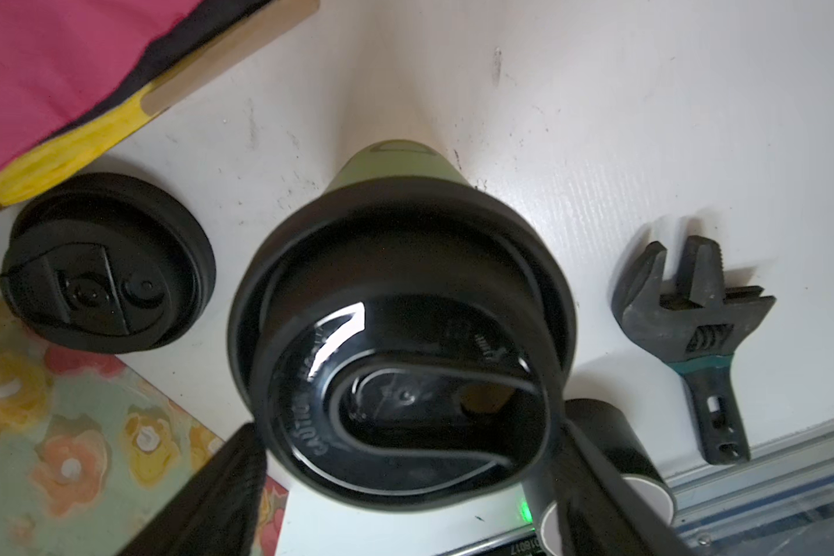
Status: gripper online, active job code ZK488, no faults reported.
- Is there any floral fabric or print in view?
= Yes, at the lower left.
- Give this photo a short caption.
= Black cup lids and a wrench on a white table
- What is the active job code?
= ZK488
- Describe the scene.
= A gripper's dark fingers reach in from the bottom edge around a black plastic lid above a green cup on a scuffed white surface. Another black lid lies to the left and an adjustable wrench to the right. Floral fabric, a pink and yellow item and a dark cylindrical object are near the edges.
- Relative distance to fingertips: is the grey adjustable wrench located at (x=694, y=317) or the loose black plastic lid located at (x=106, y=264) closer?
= loose black plastic lid
